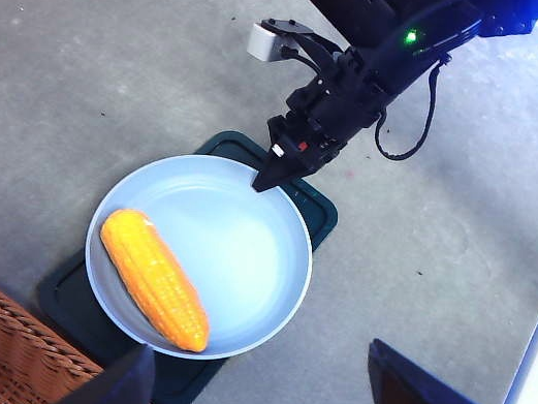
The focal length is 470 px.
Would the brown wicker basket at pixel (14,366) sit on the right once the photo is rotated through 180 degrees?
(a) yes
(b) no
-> (a)
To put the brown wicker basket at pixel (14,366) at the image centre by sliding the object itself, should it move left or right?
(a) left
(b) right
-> (b)
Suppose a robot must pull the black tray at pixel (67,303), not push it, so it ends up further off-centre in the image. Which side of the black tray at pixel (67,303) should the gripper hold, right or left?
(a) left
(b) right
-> (a)
